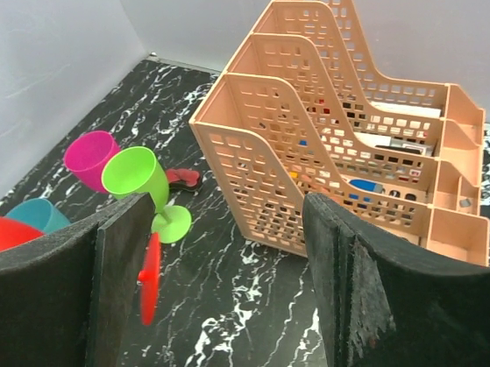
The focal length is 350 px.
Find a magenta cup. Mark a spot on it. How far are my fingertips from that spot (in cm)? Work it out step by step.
Where the fingertips would meet: at (223, 198), depth ~ 14.9 cm
Magenta cup: at (88, 154), depth ~ 56.4 cm
Ahead = object depth - fingertip depth = 56.4 - 14.9 = 41.5 cm
Right of the fingertips ~ -24.4 cm
Down from the fingertips ~ -2.6 cm
Distance = sqrt(ahead**2 + right**2 + down**2) = sqrt(41.5**2 + (-24.4)**2 + (-2.6)**2) = 48.2 cm
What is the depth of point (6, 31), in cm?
70.0
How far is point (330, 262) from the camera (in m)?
0.118
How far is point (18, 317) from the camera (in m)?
0.066
